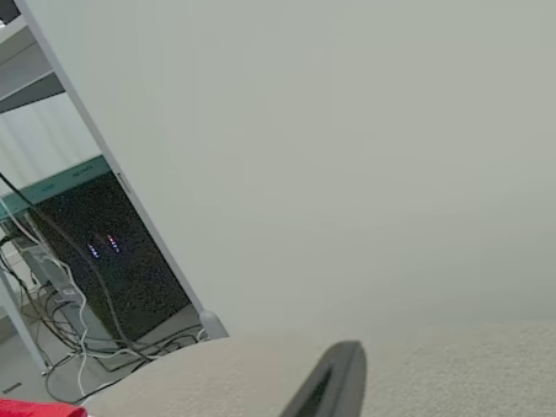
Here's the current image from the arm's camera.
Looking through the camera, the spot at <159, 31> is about 908 millimeters away.
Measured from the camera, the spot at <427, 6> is 636 millimeters away.
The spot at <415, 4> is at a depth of 643 millimeters.
